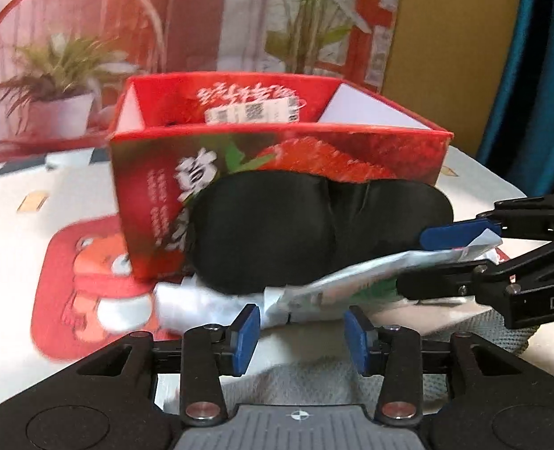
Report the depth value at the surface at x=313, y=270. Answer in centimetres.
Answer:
23 centimetres
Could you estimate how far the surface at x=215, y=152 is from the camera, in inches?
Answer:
9 inches
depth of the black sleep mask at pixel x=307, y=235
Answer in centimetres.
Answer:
23 centimetres
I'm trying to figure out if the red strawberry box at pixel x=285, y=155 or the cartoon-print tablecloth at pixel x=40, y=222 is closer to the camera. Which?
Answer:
the red strawberry box
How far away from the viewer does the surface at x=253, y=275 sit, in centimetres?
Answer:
23 centimetres
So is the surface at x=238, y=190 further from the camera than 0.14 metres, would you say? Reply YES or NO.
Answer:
YES
